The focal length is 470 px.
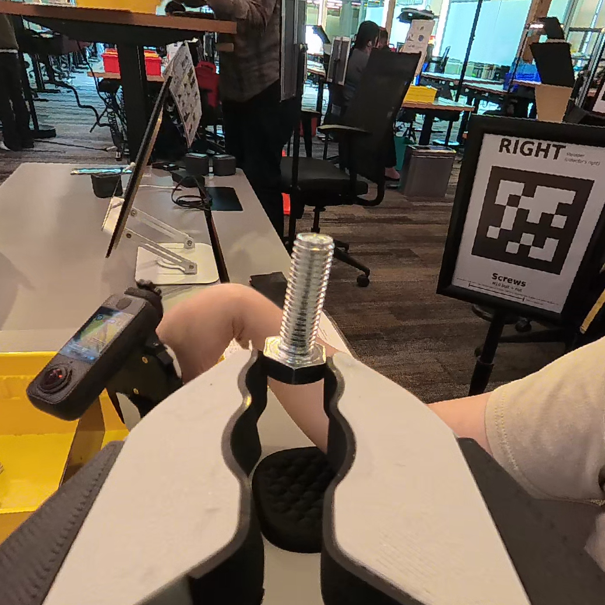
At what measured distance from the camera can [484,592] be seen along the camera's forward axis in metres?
0.060

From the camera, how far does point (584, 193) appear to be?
29.66 inches

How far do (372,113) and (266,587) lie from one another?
2396 mm

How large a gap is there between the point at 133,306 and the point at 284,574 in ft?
0.867

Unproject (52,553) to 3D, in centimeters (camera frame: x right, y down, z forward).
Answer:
(-3.8, 3.8, 6.5)

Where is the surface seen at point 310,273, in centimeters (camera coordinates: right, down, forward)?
(0.2, -0.6, 11.6)

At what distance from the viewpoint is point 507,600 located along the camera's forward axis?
0.193 feet

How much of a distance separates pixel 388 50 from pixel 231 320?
250.6cm

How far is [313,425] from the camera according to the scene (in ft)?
1.442

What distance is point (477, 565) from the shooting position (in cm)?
6.4

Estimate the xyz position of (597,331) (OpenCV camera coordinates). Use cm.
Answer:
(110.1, 12.3, 176.6)

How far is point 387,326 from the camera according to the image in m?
2.299

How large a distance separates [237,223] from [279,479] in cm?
97.7

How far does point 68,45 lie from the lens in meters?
5.466

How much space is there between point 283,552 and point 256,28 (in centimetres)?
204.4

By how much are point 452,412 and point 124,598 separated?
0.400 m

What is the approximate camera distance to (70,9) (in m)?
1.545

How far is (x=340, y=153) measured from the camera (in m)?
2.537
